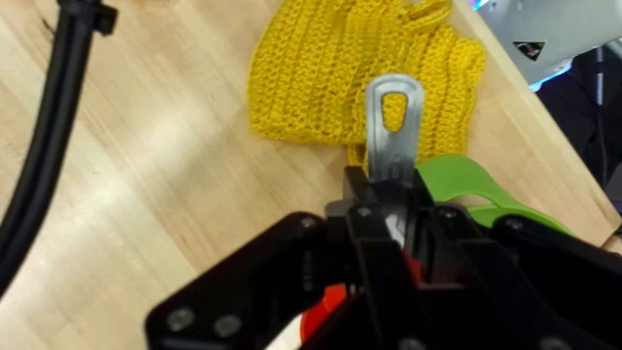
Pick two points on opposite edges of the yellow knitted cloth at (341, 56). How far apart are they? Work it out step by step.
True size ≈ 19.5 cm
Endpoints: (264, 32), (474, 97)
Apparent size = √((474 − 264)² + (97 − 32)²) = 220 px
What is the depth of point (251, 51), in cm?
33.7
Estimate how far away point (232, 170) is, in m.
0.320
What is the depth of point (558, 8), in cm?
44.3
